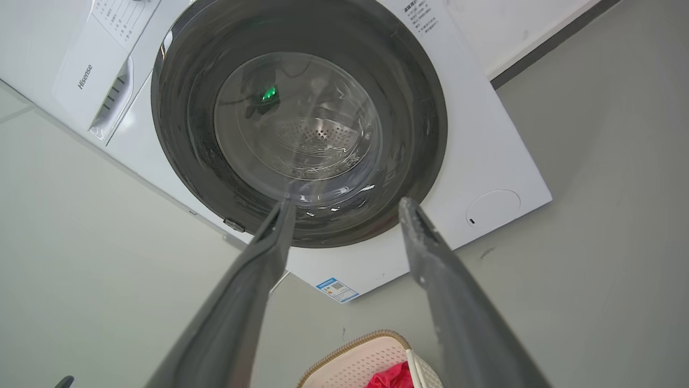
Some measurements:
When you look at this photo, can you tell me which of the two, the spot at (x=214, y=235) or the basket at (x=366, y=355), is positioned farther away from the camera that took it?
the spot at (x=214, y=235)

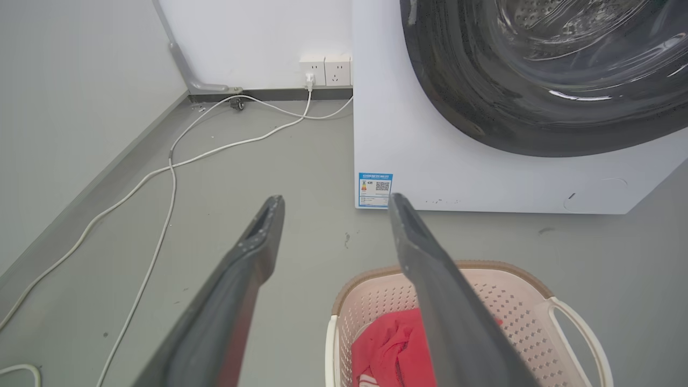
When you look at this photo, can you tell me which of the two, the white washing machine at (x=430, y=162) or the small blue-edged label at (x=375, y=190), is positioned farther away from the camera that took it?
the small blue-edged label

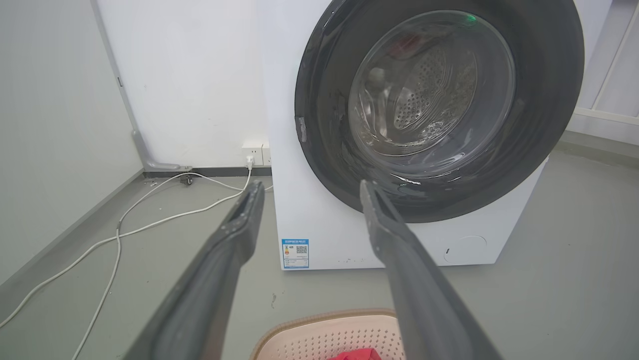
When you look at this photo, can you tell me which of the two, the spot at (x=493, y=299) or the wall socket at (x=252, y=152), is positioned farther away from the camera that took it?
the wall socket at (x=252, y=152)

